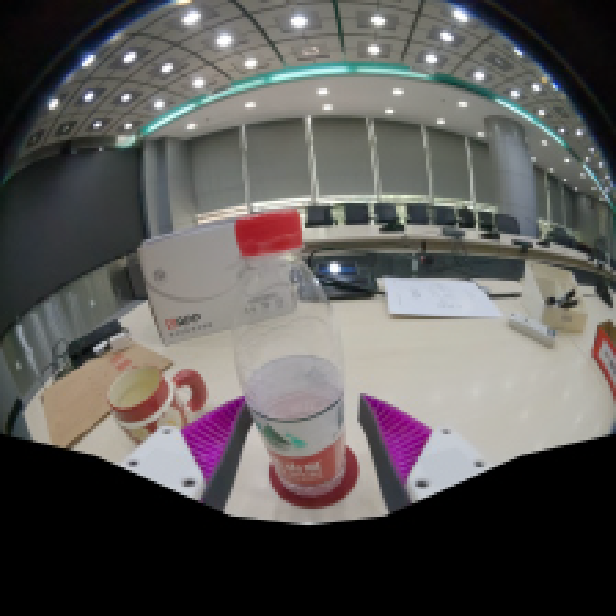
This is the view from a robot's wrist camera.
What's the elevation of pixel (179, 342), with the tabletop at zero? It's 0.0 cm up.
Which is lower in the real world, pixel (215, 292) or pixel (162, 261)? It's pixel (215, 292).
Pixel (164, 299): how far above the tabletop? It's 10.0 cm up.
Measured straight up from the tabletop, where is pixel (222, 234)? It's 20.1 cm up.
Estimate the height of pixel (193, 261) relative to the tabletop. It's 16.2 cm up.
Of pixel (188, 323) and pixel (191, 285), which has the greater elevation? Pixel (191, 285) is higher.
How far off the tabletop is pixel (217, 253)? It's 16.5 cm up.
